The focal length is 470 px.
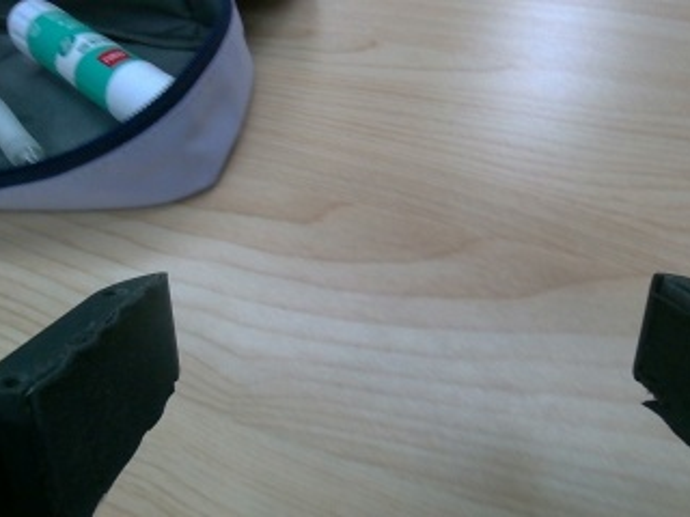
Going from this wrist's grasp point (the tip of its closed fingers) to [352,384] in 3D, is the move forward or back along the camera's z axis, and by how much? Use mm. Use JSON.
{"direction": "forward", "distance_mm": 32}

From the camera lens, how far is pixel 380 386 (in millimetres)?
143

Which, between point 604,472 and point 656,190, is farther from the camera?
point 656,190

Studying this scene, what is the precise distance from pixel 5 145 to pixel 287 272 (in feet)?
0.402

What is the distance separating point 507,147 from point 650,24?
113 mm

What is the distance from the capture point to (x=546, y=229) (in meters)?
0.167

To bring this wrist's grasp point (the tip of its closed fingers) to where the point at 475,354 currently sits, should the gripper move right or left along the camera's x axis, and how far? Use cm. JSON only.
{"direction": "right", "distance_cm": 2.8}

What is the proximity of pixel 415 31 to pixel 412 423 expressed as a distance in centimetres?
18.5

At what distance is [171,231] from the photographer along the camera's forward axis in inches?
6.98

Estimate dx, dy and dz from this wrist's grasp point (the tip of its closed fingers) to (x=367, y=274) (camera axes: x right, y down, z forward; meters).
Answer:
(-0.006, -0.003, 0.050)

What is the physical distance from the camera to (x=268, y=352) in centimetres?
15.1

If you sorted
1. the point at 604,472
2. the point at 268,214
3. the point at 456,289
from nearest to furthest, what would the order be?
the point at 604,472, the point at 456,289, the point at 268,214

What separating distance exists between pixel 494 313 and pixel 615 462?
2.11 inches

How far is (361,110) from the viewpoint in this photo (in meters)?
0.202

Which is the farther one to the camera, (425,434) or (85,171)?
(85,171)

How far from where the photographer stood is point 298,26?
0.236 m

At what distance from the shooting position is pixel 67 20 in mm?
195

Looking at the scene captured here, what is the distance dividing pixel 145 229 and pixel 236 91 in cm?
6.7

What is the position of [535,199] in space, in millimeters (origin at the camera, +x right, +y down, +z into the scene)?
(72, -22, 173)

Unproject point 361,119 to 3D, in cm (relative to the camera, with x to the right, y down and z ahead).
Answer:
(0.7, -5.9, 20.0)

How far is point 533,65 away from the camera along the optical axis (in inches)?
8.28

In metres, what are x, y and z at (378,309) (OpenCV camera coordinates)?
(0.011, 0.017, 0.156)

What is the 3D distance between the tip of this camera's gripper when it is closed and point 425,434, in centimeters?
5.0

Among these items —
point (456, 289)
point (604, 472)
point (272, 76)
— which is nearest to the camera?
point (604, 472)

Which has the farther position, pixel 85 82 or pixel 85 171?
pixel 85 82

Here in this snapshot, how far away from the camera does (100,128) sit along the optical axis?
0.195 m

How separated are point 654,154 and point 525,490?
0.459ft
